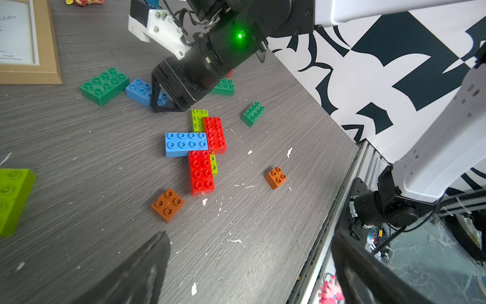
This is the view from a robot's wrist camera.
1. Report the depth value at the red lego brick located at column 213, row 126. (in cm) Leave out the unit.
31.2
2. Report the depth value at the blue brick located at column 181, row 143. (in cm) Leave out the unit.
26.8
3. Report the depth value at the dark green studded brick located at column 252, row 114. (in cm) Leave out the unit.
40.4
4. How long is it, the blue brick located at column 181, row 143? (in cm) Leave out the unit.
6.4
